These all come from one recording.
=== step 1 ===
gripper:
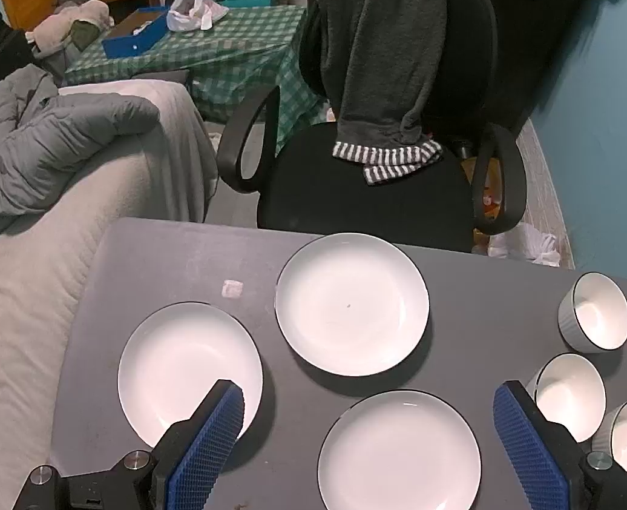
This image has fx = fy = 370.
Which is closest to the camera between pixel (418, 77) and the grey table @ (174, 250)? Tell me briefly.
I'd say the grey table @ (174, 250).
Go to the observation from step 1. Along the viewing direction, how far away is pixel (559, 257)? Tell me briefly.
Roughly 799 millimetres.
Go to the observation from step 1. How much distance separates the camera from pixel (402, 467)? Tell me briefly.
It's 335 millimetres away.
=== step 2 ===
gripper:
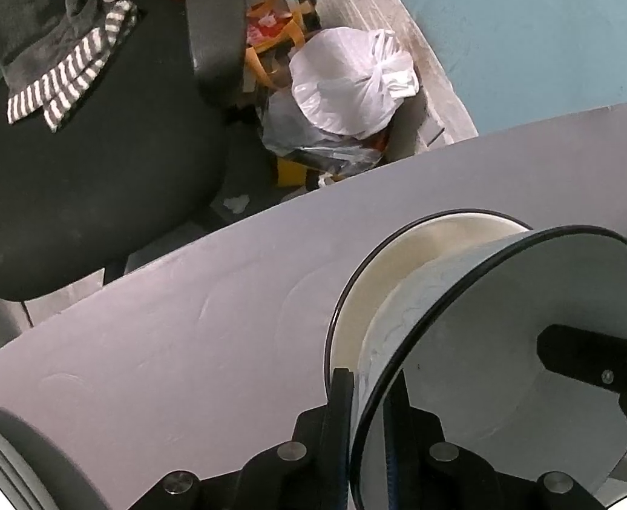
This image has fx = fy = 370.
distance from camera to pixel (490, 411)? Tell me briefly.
About 123 millimetres.
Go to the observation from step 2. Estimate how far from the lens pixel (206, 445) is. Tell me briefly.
It's 170 millimetres away.
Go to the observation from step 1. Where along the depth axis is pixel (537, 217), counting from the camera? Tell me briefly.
Roughly 962 millimetres from the viewpoint.
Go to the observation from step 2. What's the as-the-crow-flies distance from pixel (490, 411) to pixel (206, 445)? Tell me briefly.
Roughly 139 millimetres.
